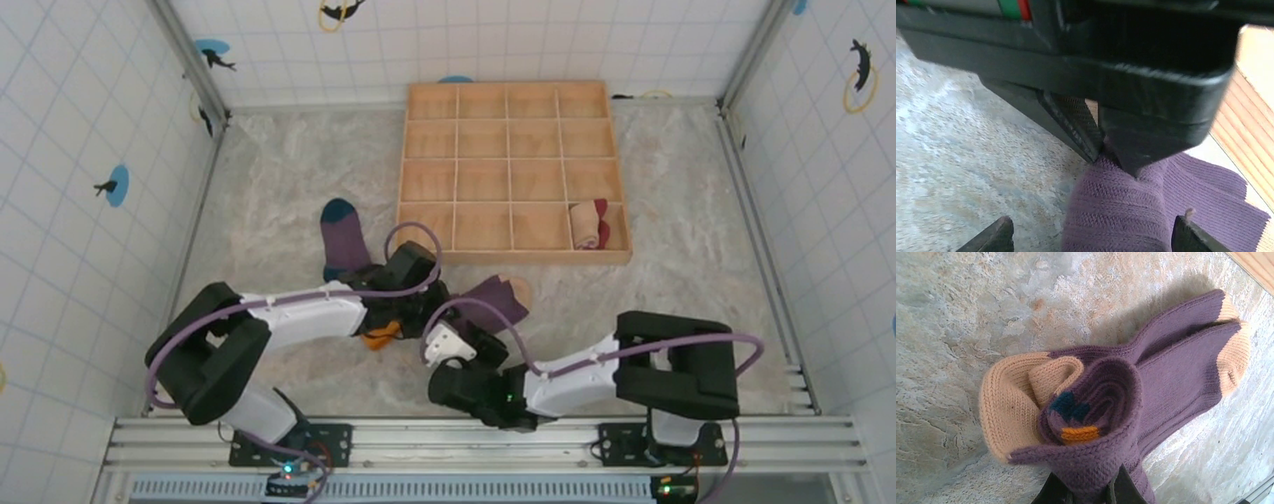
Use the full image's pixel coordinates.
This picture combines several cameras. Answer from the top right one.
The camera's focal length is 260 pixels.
Aligning the fingers with the purple roll at [1119, 242], as seen in the wrist camera, takes a vertical move of 0.3 cm down.
I need to move sideways to line up with the purple roll at [1119, 242], and the move is 0.9 cm right.
